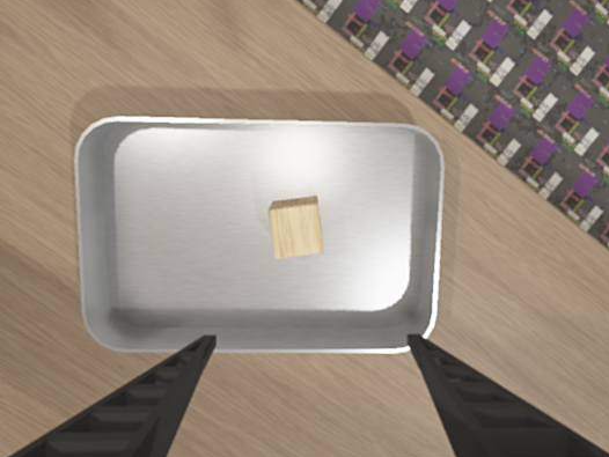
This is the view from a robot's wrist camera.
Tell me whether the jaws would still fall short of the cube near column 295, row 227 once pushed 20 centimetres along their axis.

nope

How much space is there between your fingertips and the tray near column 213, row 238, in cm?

The tray near column 213, row 238 is located 20.7 centimetres from the end effector's fingertips.

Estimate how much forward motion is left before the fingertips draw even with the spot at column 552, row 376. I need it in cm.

Measured along the approach axis, the fingertips are short of the spot at column 552, row 376 by 20.1 centimetres.

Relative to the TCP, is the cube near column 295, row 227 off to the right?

nope

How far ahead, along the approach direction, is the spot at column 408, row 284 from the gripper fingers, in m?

Only counting the approach direction, the spot at column 408, row 284 is forward of the fingertip plane by 0.192 metres.

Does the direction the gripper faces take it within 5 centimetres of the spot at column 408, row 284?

nope

